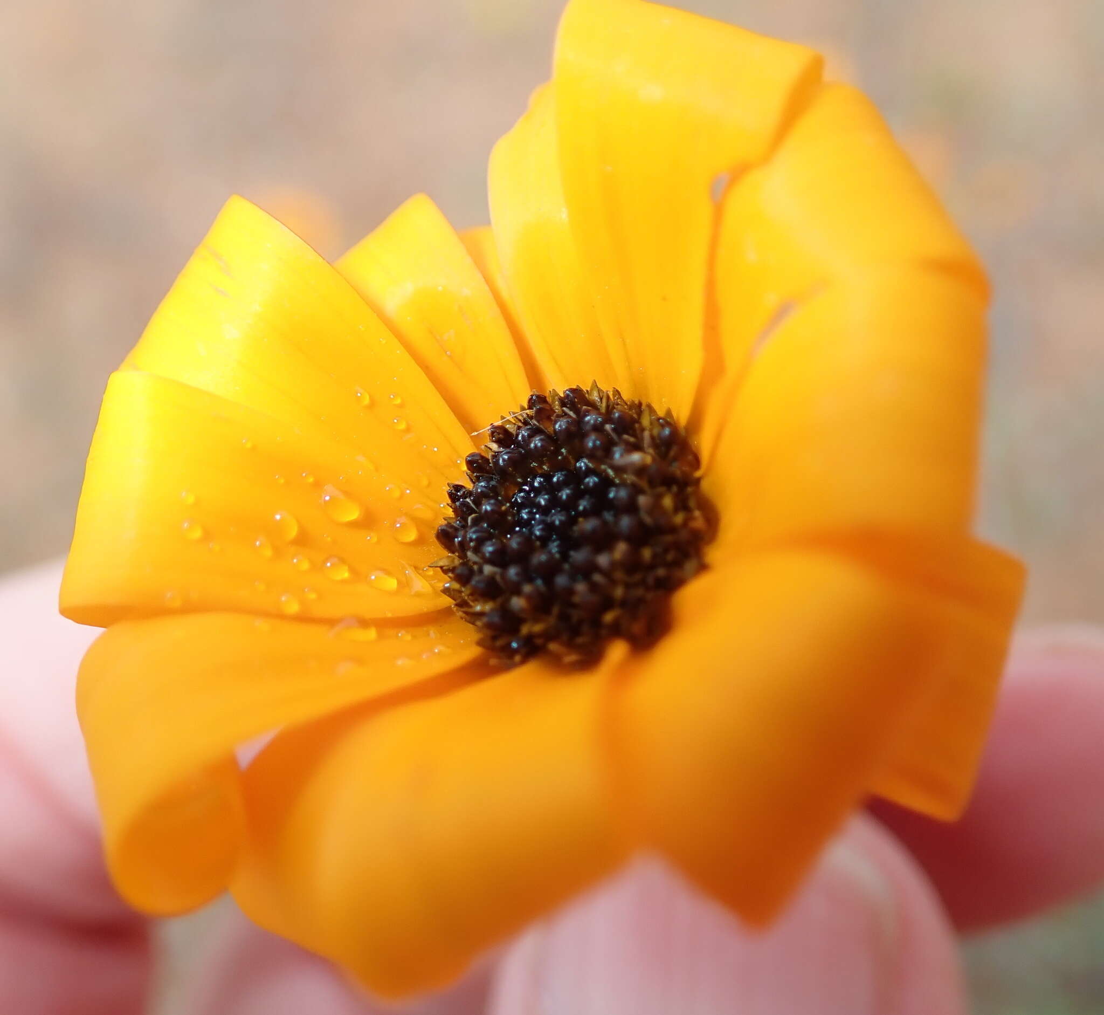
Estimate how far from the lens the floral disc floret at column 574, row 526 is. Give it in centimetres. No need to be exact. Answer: Maybe 6cm.
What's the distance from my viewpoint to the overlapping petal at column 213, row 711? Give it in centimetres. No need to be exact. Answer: Around 5cm.
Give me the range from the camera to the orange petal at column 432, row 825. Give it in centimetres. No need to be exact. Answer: 5cm.
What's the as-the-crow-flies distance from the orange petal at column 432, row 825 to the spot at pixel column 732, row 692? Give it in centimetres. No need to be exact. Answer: About 1cm apart.
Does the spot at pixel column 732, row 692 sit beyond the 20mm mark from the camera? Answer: Yes.
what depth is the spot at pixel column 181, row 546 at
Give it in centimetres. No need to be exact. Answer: It's about 6cm away.
